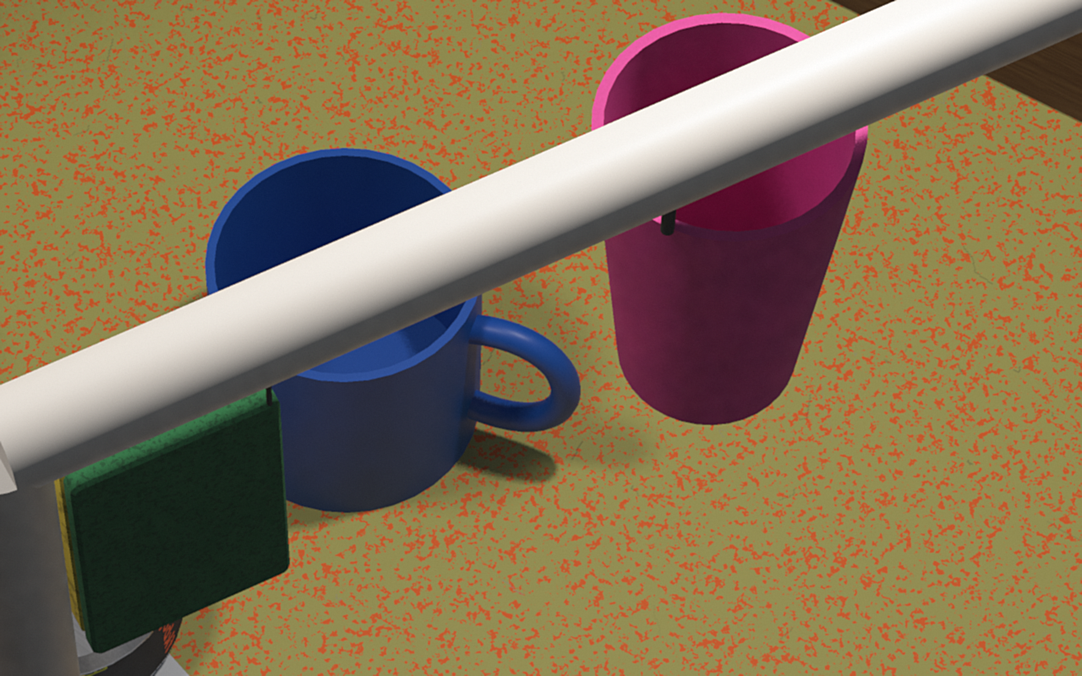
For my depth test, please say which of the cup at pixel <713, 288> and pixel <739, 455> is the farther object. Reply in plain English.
Pixel <739, 455>, by depth.
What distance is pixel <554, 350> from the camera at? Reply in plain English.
I'd say 149.3 centimetres.
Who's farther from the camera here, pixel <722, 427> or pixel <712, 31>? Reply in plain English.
Pixel <722, 427> is further.
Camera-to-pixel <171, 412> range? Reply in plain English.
Close to 107.3 centimetres.
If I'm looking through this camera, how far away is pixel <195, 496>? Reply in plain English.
I'd estimate 113.5 centimetres.
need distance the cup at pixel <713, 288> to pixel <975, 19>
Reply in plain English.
About 9.9 centimetres, straight-line.
